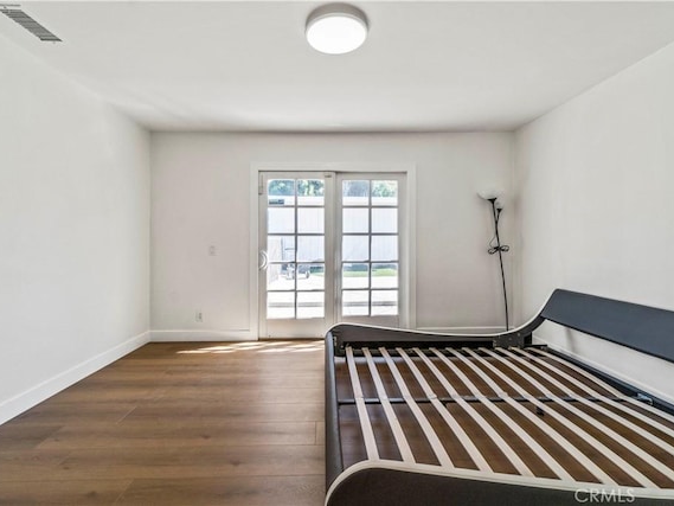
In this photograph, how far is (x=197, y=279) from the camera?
3.59 metres

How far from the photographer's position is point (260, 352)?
3.23 m

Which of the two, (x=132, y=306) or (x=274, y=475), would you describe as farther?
(x=132, y=306)

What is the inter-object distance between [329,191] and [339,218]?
32 centimetres

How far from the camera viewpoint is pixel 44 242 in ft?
7.37

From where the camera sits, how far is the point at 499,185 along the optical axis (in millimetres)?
3542

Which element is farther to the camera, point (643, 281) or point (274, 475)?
point (643, 281)

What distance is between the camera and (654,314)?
194 cm

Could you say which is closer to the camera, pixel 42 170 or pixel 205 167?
pixel 42 170

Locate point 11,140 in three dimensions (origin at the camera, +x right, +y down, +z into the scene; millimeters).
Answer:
(-1944, -673, 2010)

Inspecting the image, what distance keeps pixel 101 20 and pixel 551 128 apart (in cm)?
344

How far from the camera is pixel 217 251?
3598mm

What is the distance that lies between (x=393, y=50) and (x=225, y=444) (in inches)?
96.4

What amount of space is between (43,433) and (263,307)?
200cm

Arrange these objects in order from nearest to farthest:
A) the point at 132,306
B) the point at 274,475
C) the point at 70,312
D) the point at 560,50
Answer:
the point at 274,475, the point at 560,50, the point at 70,312, the point at 132,306

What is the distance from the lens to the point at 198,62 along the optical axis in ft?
7.12

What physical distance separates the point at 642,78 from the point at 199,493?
342 cm

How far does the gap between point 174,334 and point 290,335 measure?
123 cm

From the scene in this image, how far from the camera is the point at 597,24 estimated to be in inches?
69.4

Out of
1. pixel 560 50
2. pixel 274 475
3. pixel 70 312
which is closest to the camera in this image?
pixel 274 475

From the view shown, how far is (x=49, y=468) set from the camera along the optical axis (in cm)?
158

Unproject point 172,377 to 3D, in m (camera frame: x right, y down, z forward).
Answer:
(-1.30, 0.98, 2.64)

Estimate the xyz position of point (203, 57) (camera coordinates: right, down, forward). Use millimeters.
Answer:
(-851, -1246, 2117)
